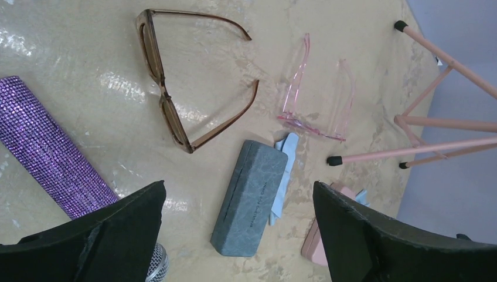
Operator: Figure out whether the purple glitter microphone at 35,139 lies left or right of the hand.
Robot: left
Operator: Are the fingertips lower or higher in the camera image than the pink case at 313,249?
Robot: higher
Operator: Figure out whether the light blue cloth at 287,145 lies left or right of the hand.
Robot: right
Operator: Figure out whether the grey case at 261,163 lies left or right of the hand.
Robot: right
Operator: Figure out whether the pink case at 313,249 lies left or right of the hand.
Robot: right
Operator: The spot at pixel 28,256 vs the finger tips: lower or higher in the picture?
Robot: lower
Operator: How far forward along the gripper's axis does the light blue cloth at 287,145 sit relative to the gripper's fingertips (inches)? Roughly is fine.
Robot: approx. 7 in
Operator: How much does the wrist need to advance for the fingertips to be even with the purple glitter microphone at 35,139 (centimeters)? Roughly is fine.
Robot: approx. 5 cm
